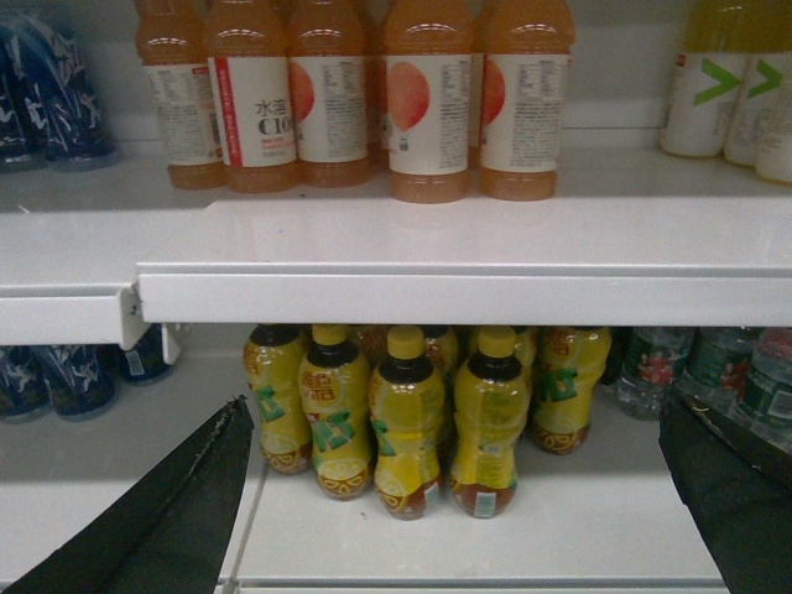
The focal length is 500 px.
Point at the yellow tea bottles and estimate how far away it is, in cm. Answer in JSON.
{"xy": [408, 421], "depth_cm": 41.8}
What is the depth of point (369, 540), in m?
0.47
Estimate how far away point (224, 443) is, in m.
0.09
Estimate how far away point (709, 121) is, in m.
0.50
